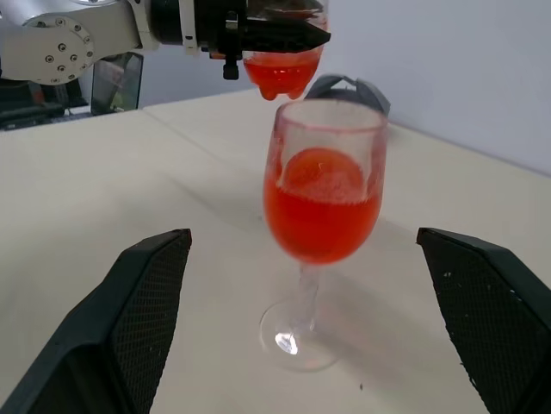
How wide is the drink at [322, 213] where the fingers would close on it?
6 centimeters.
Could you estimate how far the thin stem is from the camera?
24 centimeters.
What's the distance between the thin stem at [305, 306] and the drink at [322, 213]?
10 centimeters.
